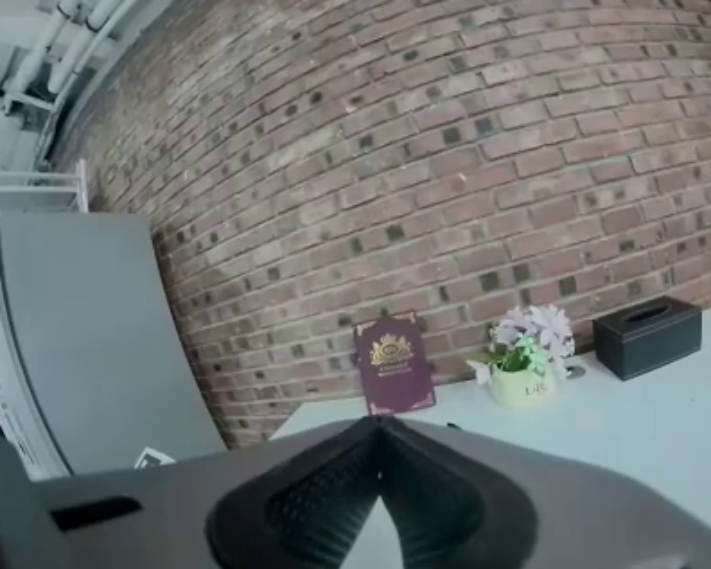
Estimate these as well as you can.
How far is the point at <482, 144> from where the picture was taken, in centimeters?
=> About 53.2 centimeters.
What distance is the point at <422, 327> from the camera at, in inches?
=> Close to 25.4 inches.
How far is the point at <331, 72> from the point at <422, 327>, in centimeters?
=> 71.0 centimeters
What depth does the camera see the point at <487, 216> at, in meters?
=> Roughly 0.555 meters.
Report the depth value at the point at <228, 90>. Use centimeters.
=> Estimated at 72.2 centimeters.
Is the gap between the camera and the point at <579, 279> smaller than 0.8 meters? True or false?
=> True.
